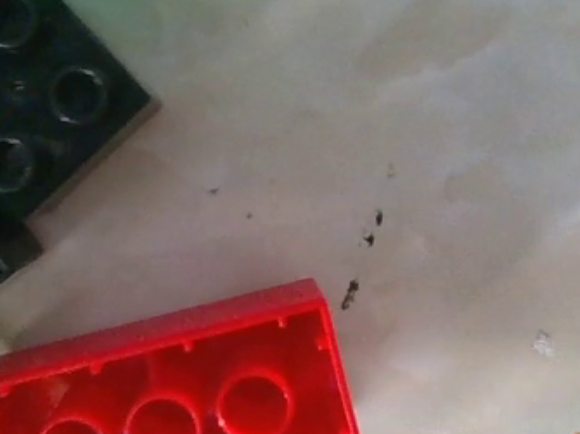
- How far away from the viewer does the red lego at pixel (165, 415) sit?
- Around 11.9cm.
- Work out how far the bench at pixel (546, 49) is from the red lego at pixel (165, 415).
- The distance is about 9.9cm.
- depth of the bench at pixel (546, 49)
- That's 13.3cm.
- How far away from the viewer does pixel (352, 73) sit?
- Depth: 13.1cm.
